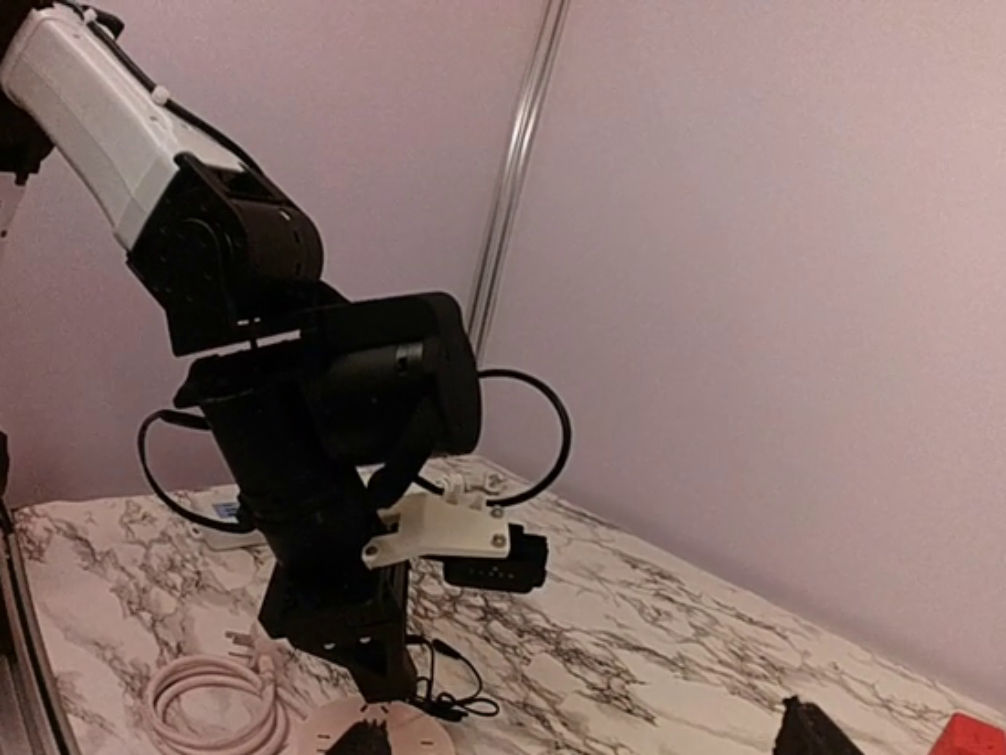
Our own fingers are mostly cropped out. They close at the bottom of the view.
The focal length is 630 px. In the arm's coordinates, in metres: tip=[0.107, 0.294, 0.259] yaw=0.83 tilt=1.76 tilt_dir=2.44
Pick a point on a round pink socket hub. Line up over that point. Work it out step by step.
Round pink socket hub: pixel (421, 744)
Where the gripper would land: below the image
Gap right in the image ≈ -0.046 m
Gap up in the image ≈ 0.222 m
Image right, in the arm's axes = (cos(yaw), sin(yaw)) = (cos(0.83), sin(0.83)) = (0.675, 0.738)
Image up, in the arm's axes = (-sin(yaw), cos(yaw)) = (-0.738, 0.675)
Move = gap right · image right + gap up · image up = -0.046 · (0.675, 0.738) + 0.222 · (-0.738, 0.675) = (-0.195, 0.116) m
New position = tip + move = (0.107, 0.294) + (-0.195, 0.116) = (-0.088, 0.410) m
Distance to move = √((-0.195)² + 0.116²) = 0.227 m
Lined up to begin with (within 0.02 m)? 0.227 ≥ 0.02, so no
